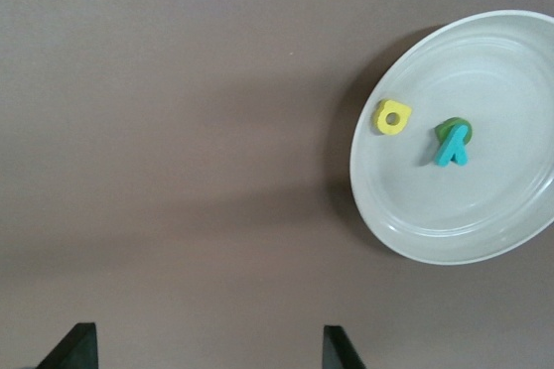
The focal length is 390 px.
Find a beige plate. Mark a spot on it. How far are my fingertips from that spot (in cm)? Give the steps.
Where the fingertips would meet: pixel (213, 333), depth ≈ 16.4 cm
Beige plate: pixel (475, 212), depth ≈ 33.3 cm
Ahead = object depth - fingertip depth = 33.3 - 16.4 = 16.9 cm
Right of the fingertips ≈ 21.7 cm
Down from the fingertips ≈ -4.3 cm
Total distance = √(ahead² + right² + down²) = √(16.9² + 21.7² + (-4.3)²) = 27.8 cm
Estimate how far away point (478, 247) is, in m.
0.331
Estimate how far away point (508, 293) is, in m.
0.370
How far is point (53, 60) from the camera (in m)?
0.278
